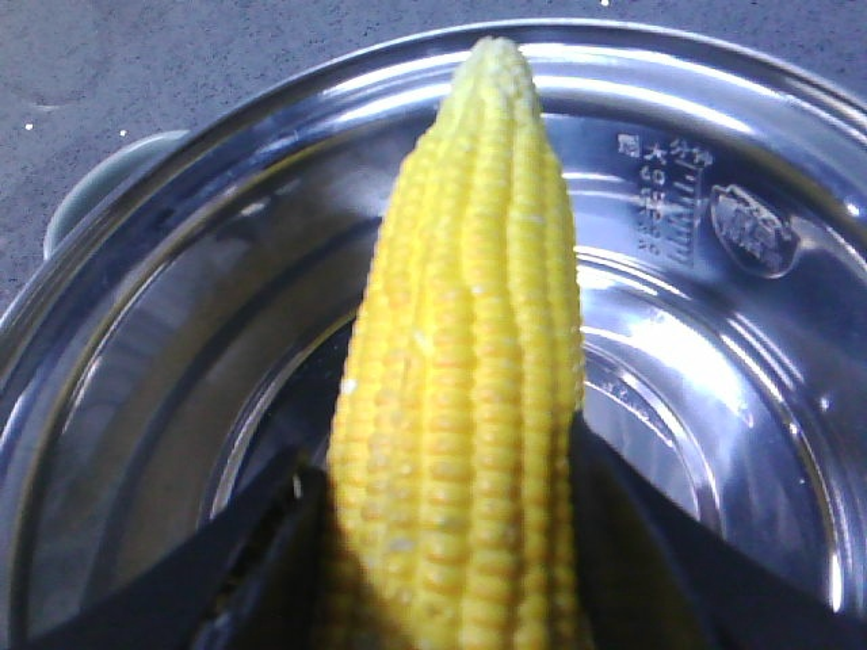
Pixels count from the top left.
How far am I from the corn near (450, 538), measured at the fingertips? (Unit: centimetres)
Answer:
My estimate: 2.5 cm.
